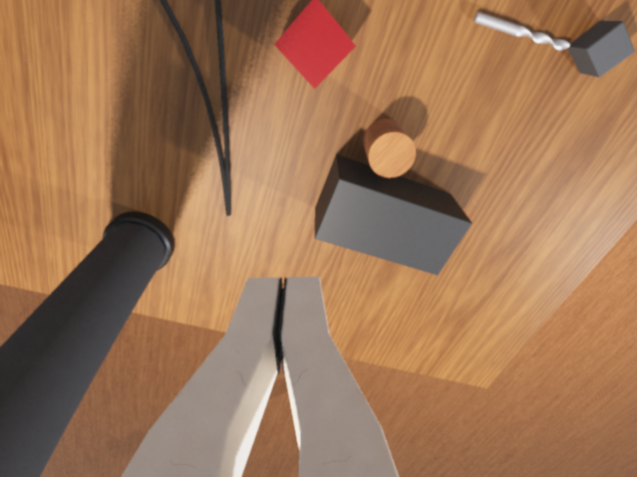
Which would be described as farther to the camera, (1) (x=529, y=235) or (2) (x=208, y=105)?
(1) (x=529, y=235)

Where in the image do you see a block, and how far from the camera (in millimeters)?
(601, 48), 352 millimeters

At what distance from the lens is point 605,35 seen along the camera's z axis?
0.346 metres

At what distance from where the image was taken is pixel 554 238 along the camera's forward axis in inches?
20.01

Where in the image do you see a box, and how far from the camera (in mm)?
(389, 217), 400 mm

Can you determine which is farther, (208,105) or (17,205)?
(17,205)

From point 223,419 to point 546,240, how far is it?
56.0 centimetres

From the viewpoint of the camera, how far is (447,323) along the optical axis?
594mm

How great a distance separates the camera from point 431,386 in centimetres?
218.4

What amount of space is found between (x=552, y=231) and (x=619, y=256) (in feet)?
5.236

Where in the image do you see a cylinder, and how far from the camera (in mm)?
[389,147], 381 mm

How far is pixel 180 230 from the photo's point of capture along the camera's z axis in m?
0.500

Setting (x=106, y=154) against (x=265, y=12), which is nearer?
(x=265, y=12)

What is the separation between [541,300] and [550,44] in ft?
1.222

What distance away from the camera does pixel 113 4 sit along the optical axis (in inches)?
14.22

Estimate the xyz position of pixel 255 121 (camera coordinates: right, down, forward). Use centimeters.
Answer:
(-7.3, -13.6, 42.2)

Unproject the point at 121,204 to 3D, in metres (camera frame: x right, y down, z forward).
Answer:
(-0.261, -0.045, 0.479)

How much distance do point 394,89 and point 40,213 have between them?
48.3 centimetres

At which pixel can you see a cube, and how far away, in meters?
(315, 43), 0.332 meters

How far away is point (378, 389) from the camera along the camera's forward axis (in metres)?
2.197

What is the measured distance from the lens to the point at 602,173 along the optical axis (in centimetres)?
45.7
